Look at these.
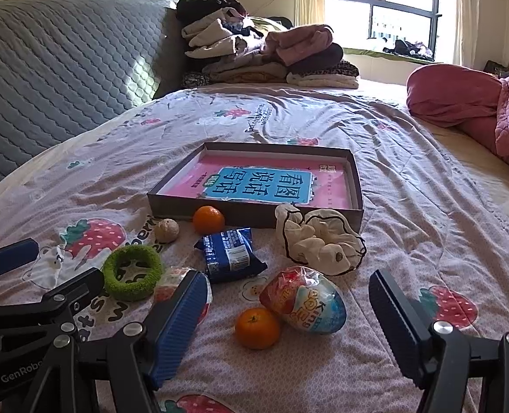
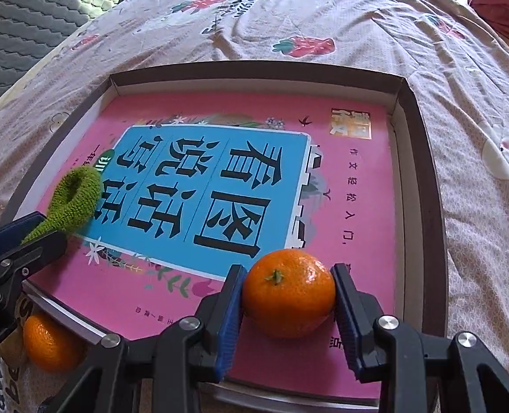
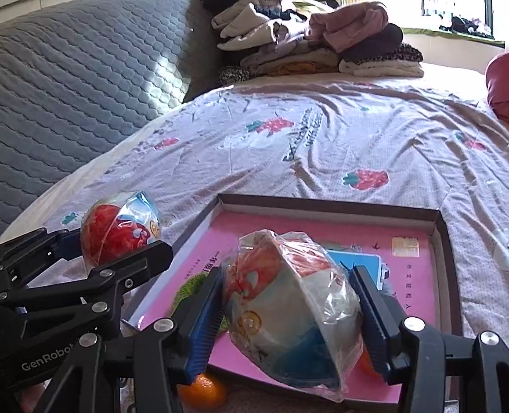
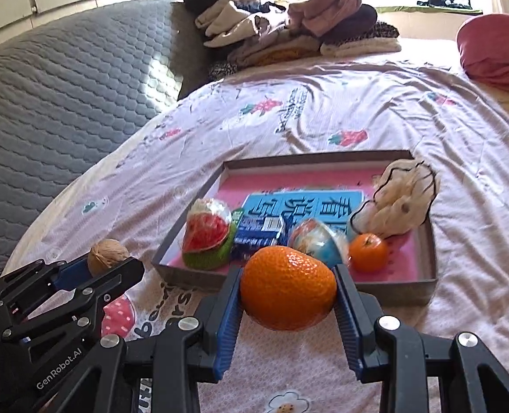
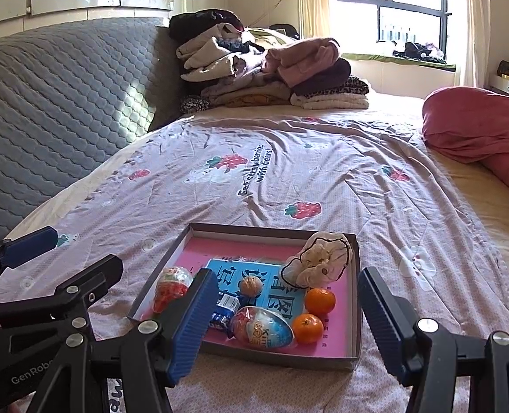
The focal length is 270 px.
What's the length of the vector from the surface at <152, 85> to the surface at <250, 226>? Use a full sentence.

A string stretched from the surface at <152, 85> to the surface at <250, 226> would measure 104 cm.

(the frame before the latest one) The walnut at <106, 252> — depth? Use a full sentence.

The walnut at <106, 252> has a depth from the camera of 16 cm.

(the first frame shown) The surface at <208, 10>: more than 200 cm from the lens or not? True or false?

False.

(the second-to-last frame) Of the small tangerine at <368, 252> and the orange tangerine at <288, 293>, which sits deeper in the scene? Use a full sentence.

In terms of distance to the camera, between the small tangerine at <368, 252> and the orange tangerine at <288, 293> the larger belongs to the small tangerine.

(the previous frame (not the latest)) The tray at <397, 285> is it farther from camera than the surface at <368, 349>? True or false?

True.

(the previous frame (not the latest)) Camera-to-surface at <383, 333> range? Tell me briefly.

The surface at <383, 333> is at a depth of 7 cm.

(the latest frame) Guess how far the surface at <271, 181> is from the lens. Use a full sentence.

The camera sees the surface at <271, 181> at a depth of 64 cm.

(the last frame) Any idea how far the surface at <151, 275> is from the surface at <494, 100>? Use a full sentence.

The vector from the surface at <151, 275> to the surface at <494, 100> has a length of 99 cm.

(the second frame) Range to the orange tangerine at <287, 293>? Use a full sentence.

As far as I can tell, the orange tangerine at <287, 293> is 9 cm from the camera.

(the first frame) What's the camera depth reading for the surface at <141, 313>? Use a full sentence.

Along the camera's viewing axis, the surface at <141, 313> is 24 cm out.

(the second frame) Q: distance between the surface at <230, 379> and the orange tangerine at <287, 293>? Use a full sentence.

The segment joining the surface at <230, 379> and the orange tangerine at <287, 293> has a length of 6 cm.

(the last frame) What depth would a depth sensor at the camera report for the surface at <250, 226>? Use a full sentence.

Relative to the camera, the surface at <250, 226> sits at a depth of 52 cm.

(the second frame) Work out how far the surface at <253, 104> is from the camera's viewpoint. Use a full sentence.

The surface at <253, 104> has a depth from the camera of 21 cm.

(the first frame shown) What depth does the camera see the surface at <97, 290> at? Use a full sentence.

Relative to the camera, the surface at <97, 290> sits at a depth of 15 cm.

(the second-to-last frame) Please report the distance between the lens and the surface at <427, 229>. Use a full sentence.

The range from the camera to the surface at <427, 229> is 23 cm.

